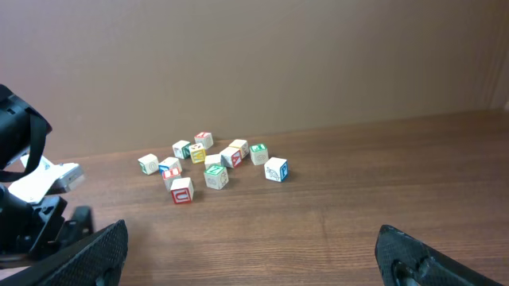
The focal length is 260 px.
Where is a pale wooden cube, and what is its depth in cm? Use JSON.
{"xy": [216, 173], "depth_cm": 44.7}
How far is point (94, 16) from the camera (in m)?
0.54
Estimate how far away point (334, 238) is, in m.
0.32
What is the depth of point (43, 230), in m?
0.26
